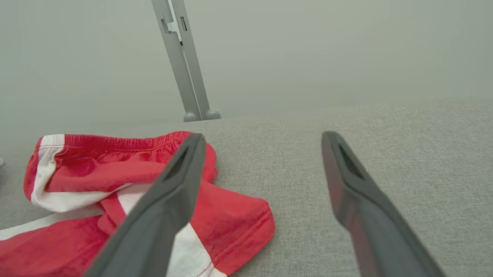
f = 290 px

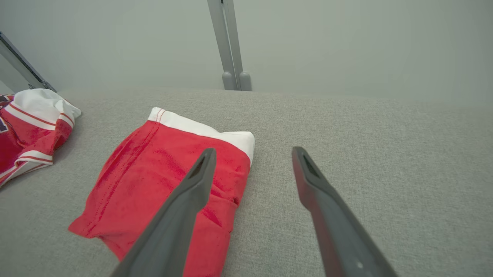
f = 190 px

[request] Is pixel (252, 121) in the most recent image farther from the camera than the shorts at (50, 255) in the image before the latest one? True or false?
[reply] true
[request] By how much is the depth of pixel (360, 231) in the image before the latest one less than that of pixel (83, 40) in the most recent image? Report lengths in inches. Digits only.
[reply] 25.6
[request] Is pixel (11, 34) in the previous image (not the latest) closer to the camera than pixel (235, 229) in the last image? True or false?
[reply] false
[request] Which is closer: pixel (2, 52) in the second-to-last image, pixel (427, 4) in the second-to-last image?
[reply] pixel (427, 4) in the second-to-last image
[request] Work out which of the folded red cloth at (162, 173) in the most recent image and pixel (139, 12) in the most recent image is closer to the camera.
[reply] folded red cloth at (162, 173) in the most recent image
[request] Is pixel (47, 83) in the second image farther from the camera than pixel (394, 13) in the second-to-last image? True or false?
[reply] true
